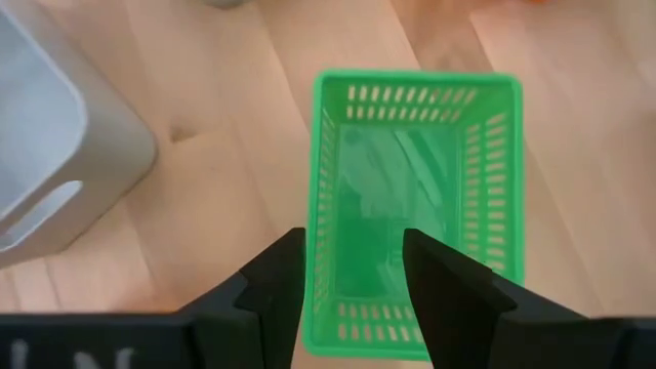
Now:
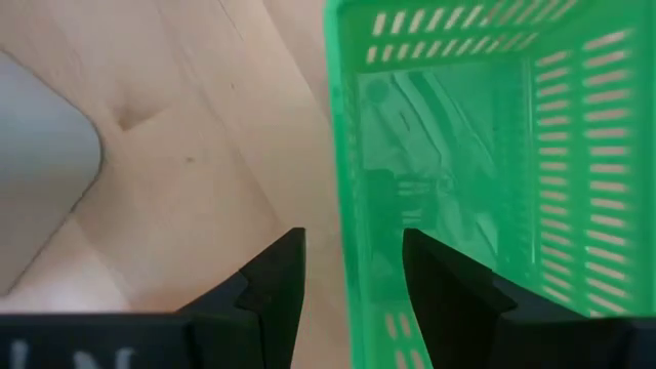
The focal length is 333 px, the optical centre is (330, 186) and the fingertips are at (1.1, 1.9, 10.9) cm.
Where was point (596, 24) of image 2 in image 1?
[491, 108]
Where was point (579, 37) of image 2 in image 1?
[484, 115]
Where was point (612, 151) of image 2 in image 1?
[498, 190]
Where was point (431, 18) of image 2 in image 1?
[384, 93]
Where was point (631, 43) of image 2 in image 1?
[506, 122]
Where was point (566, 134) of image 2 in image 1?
[477, 180]
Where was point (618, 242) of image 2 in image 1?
[501, 254]
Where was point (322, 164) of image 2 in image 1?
[307, 183]
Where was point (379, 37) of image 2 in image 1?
[353, 101]
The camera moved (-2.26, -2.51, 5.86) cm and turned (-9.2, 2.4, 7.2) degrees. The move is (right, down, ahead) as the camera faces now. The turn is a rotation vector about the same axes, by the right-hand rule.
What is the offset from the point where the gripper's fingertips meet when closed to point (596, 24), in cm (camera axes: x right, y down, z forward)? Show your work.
Match in image 1: (491, 108)
Lens distortion: small
Without the rotation = (491, 108) rotated by (9.2, -2.4, -7.2) degrees = (468, 31)
Shift in x = 468 - 596 = -128 px
Pixels from centre = 468 - 330 = 138 px
Depth = (focal length * move right - pixels from centre * move ahead) / shift = (333 * (-2.26) - 138 * 5.86) / (-128) = (-752.58 - 808.68) / (-128) = -1561.26 / (-128) = 12.2 cm
Right of the camera ~ 9.9 cm
Down from the camera ~ -6.0 cm
Offset = (right, down, depth) - fingertips = (9.9, -6.0, 12.2) - (1.1, 1.9, 10.9) = (8.8, -7.9, 1.3) cm
Would the fingertips close on that exact spot? no
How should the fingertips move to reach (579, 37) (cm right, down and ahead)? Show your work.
Match in image 1: (484, 115)
Lens distortion: small
Without the rotation = (484, 115) rotated by (9.2, -2.4, -7.2) degrees = (461, 40)
Shift in x = 461 - 579 = -118 px
Pixels from centre = 461 - 330 = 131 px
Depth = (focal length * move right - pixels from centre * move ahead) / shift = (333 * (-2.26) - 131 * 5.86) / (-118) = (-752.58 - 767.66) / (-118) = -1520.24 / (-118) = 12.9 cm
Right of the camera ~ 9.8 cm
Down from the camera ~ -5.8 cm
Offset = (right, down, depth) - fingertips = (9.8, -5.8, 12.9) - (1.1, 1.9, 10.9) = (8.7, -7.7, 2.0) cm
Would the fingertips close on that exact spot? no
